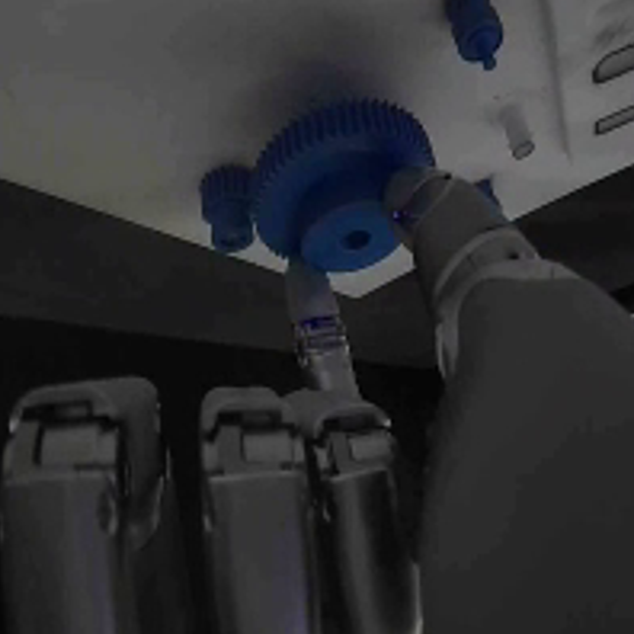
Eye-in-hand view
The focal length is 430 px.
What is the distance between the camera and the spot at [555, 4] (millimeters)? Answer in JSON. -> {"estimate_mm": 101}
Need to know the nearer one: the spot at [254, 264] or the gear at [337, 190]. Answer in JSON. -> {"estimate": "gear at [337, 190]"}
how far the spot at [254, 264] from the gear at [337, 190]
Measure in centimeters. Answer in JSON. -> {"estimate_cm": 11.4}
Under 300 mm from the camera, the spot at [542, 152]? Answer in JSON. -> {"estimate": true}
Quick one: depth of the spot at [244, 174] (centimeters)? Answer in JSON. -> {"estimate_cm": 15.9}
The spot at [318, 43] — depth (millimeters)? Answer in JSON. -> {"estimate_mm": 119}
